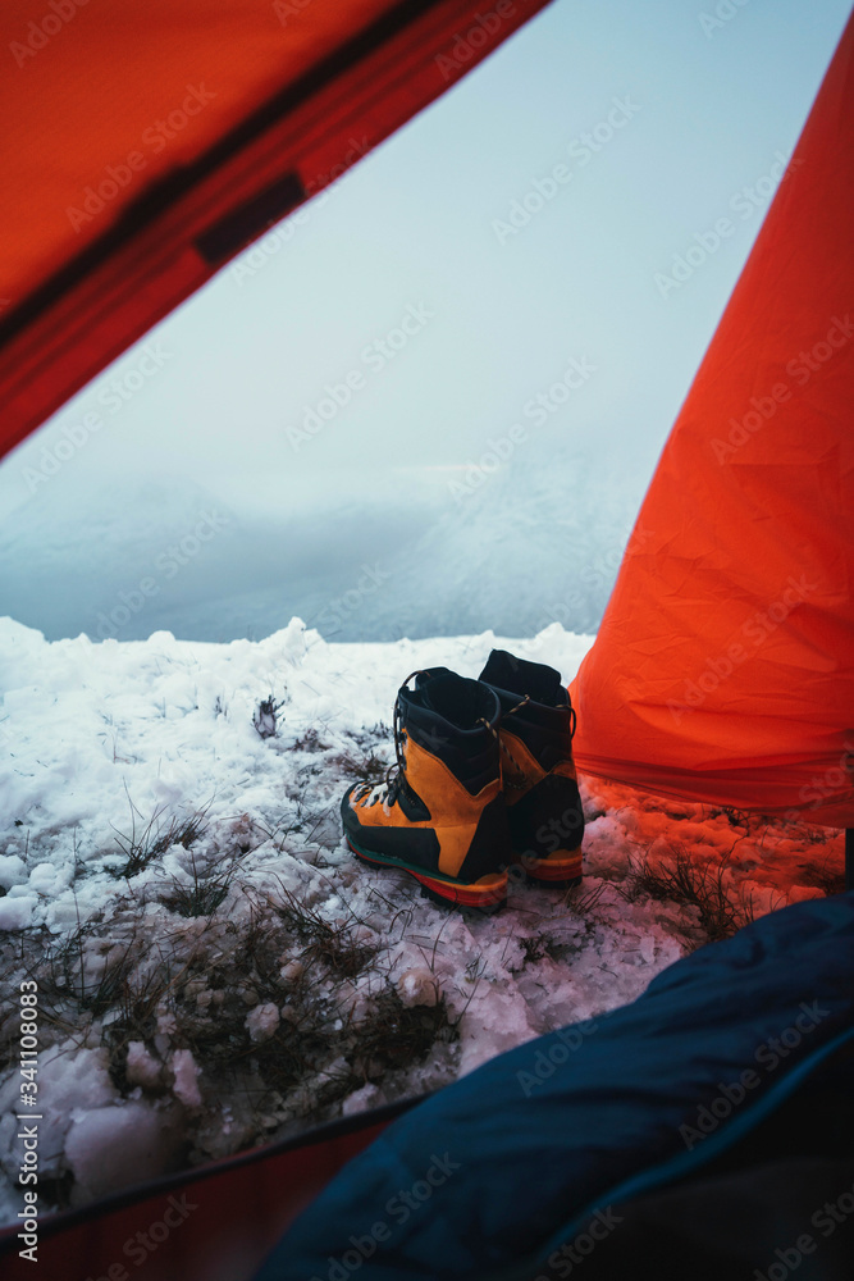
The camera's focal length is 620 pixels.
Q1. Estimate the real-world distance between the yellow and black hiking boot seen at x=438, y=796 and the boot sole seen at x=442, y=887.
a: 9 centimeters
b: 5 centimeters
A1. a

